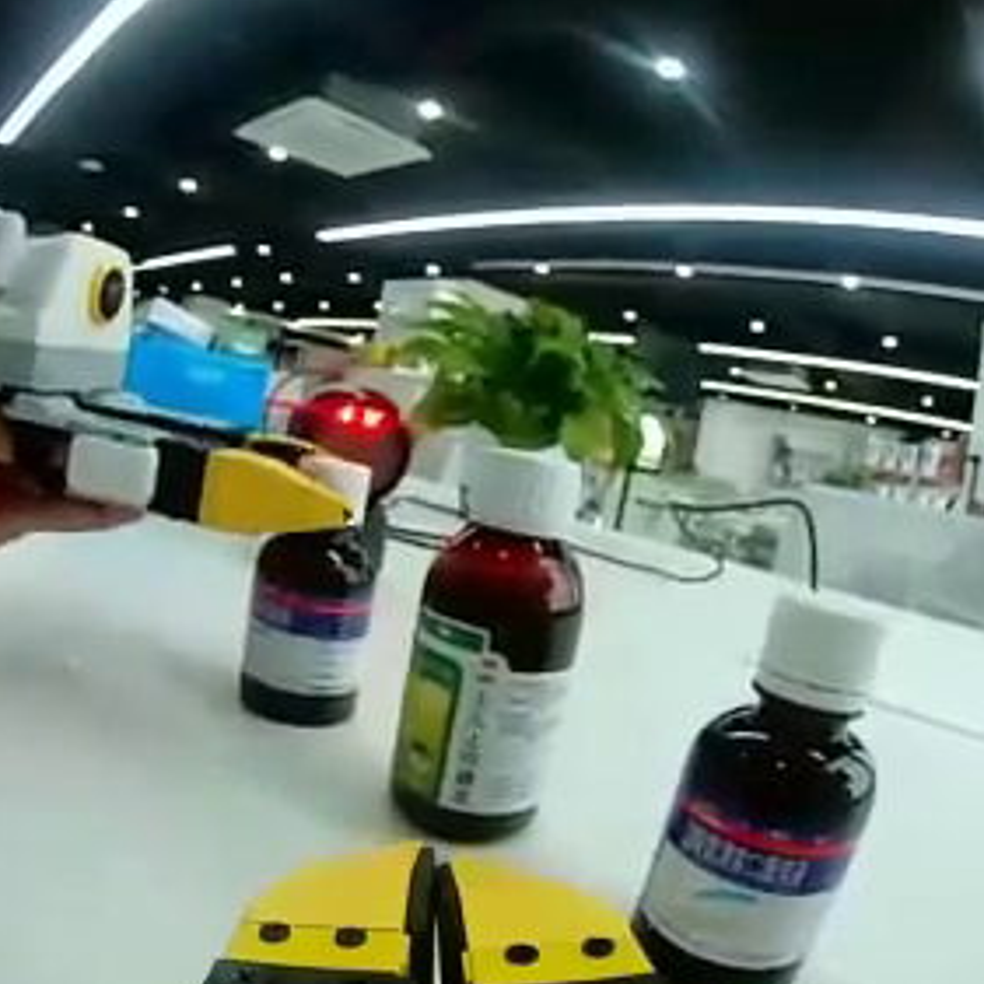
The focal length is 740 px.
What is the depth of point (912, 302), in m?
4.37
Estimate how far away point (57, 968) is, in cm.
11.4
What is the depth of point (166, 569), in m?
0.45
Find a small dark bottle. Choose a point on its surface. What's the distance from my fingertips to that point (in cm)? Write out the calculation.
Where the fingertips would meet: pixel (519, 801), depth ≈ 12.8 cm
Small dark bottle: pixel (313, 579), depth ≈ 26.4 cm
Forward = object depth - fingertip depth = 26.4 - 12.8 = 13.6 cm
Right of the fingertips ≈ -6.4 cm
Down from the fingertips ≈ -2.6 cm
Straight-line distance = sqrt(forward^2 + right^2 + down^2) = sqrt(13.6^2 + (-6.4)^2 + (-2.6)^2) = 15.3 cm
